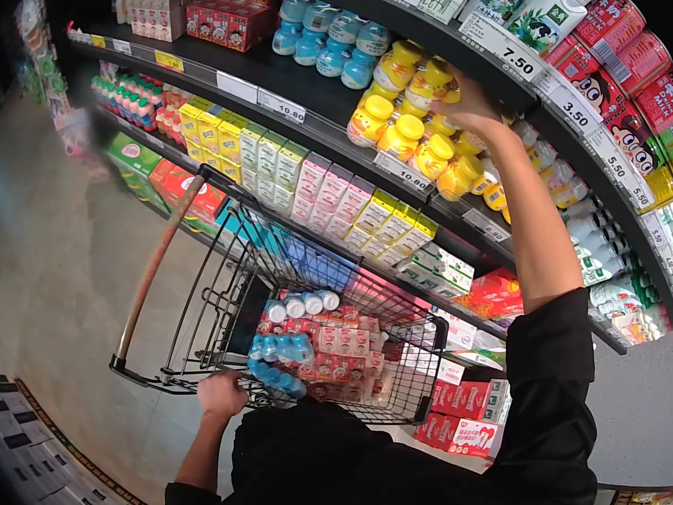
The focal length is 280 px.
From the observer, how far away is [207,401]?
0.443m

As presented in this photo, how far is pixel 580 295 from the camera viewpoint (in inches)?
7.05

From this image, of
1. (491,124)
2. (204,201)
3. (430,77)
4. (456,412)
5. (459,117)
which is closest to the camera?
(491,124)

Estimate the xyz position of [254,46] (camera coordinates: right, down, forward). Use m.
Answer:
(-0.182, -0.416, 0.439)

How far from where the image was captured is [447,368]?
1.128 metres

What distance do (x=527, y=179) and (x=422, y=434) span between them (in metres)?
1.328

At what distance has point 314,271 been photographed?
34.45 inches

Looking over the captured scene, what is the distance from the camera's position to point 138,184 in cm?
98.0

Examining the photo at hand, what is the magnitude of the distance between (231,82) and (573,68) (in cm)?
47.5

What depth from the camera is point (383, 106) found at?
36.4 cm

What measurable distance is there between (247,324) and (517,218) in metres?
0.725

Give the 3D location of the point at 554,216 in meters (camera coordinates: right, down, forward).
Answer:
(0.221, -0.037, 0.220)

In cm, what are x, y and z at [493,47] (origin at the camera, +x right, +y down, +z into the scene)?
(14.5, -20.2, 18.5)

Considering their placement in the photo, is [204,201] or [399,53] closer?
[399,53]

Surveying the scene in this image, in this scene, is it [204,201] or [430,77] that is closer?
[430,77]

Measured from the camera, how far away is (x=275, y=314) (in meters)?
0.747

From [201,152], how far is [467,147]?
0.616 meters

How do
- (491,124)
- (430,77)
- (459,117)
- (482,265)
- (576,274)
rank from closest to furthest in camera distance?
(576,274)
(491,124)
(459,117)
(430,77)
(482,265)

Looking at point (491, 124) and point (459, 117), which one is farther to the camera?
point (459, 117)

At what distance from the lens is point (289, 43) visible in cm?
42.4

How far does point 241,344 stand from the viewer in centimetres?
75.3

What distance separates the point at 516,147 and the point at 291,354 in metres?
0.702

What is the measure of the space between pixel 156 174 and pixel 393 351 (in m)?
1.304
